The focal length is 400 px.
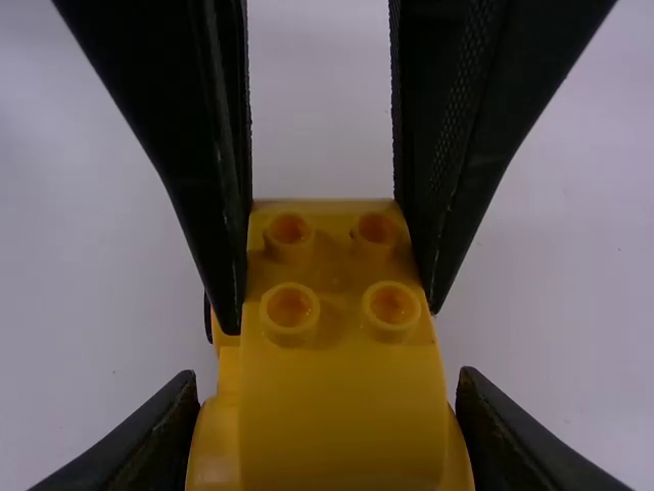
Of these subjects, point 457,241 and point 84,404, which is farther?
point 84,404

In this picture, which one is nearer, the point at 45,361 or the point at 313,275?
the point at 313,275

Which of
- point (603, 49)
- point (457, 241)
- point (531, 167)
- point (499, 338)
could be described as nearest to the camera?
point (457, 241)

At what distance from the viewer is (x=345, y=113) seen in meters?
0.211

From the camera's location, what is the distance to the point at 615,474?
0.109m

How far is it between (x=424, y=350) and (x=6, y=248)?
0.505 feet

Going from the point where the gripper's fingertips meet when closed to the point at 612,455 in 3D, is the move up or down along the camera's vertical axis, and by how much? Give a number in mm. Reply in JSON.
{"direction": "down", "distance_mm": 23}

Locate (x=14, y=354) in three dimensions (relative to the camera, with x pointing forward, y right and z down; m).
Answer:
(0.119, -0.094, 0.031)

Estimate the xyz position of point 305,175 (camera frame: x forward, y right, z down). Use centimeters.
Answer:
(17.8, -1.0, -3.3)

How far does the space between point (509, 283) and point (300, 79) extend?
0.161m

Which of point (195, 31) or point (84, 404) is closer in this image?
point (195, 31)

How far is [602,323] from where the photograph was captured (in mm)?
139

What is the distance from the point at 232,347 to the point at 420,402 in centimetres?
4.1

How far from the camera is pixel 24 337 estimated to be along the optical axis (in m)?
0.122

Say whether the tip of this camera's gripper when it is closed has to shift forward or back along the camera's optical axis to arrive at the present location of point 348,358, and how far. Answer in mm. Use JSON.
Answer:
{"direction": "back", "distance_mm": 32}

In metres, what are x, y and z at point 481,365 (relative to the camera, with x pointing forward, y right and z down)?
(0.126, 0.049, 0.036)

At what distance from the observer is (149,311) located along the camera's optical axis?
131mm

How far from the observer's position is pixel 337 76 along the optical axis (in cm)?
23.5

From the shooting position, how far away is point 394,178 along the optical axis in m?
0.089

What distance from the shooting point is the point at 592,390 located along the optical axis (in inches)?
4.85

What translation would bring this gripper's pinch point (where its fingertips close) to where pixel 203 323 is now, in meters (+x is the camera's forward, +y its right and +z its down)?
(0.034, -0.041, -0.011)

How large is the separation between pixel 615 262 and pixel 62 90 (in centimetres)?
27.3

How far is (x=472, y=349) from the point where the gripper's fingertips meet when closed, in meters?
0.058

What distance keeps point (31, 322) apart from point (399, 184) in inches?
4.80

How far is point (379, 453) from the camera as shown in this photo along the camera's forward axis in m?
0.061

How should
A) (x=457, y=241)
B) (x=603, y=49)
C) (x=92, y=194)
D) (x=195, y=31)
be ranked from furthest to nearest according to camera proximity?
(x=603, y=49), (x=92, y=194), (x=457, y=241), (x=195, y=31)

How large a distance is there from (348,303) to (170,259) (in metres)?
0.098
